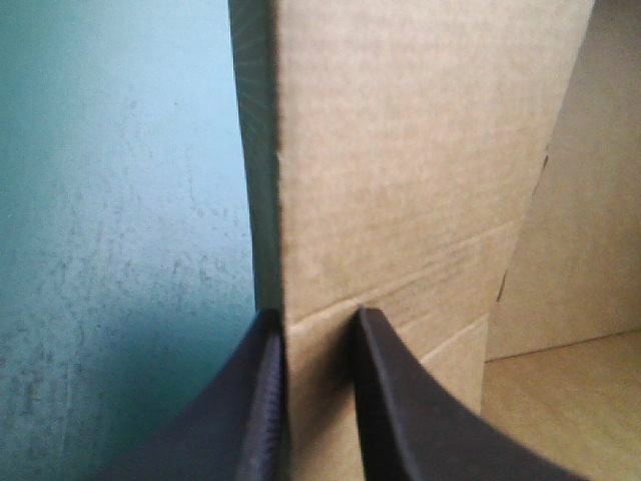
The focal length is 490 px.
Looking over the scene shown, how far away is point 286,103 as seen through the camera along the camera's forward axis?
0.080m

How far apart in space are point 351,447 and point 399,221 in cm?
6.2

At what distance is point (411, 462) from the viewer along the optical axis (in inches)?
2.40

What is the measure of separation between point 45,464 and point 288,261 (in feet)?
0.865

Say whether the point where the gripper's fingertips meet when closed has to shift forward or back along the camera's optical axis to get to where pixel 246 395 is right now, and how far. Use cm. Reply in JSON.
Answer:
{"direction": "back", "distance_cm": 4.0}

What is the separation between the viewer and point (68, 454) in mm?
280

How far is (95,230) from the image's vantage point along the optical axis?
1.106 ft

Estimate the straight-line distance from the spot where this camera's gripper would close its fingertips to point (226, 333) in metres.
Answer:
0.243

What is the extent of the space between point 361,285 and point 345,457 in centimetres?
5.2

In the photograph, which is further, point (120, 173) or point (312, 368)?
point (120, 173)

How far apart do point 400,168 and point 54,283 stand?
0.915 ft

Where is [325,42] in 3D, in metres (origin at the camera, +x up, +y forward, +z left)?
(0.028, 0.081, -0.001)

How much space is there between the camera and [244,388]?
82 millimetres

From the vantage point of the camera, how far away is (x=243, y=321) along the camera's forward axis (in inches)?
14.09

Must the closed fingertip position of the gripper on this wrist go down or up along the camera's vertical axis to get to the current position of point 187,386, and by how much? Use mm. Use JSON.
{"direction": "down", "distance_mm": 79}

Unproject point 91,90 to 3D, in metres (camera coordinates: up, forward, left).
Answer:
(0.095, 0.376, 0.169)

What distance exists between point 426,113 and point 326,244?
36 millimetres

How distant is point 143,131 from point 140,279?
118 millimetres

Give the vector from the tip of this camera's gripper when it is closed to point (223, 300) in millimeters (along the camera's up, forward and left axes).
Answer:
(-29, 238, 68)

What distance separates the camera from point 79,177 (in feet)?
1.136

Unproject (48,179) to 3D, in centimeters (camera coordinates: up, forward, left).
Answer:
(2.4, 33.6, 18.0)

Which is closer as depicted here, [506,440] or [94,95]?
[506,440]

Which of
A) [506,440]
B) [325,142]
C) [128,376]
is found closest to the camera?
[506,440]

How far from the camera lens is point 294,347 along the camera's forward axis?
99 mm

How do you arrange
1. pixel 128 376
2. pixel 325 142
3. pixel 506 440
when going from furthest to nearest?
pixel 128 376 → pixel 325 142 → pixel 506 440

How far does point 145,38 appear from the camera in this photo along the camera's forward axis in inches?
16.46

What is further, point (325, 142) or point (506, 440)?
point (325, 142)
